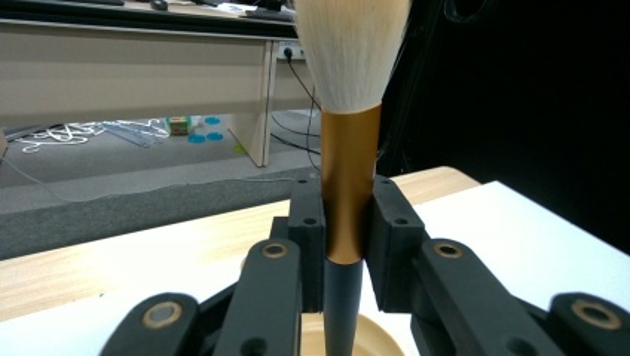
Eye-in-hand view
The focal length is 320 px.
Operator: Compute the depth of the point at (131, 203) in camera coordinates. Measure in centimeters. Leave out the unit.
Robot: 133.9
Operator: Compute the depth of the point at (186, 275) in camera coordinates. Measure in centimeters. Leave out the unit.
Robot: 30.6
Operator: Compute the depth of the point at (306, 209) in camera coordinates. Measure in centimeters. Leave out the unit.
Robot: 8.6
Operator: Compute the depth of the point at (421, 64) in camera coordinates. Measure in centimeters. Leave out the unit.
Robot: 125.1
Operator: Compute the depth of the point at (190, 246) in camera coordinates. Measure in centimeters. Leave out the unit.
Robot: 35.9
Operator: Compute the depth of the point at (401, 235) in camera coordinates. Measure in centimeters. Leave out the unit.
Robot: 7.7
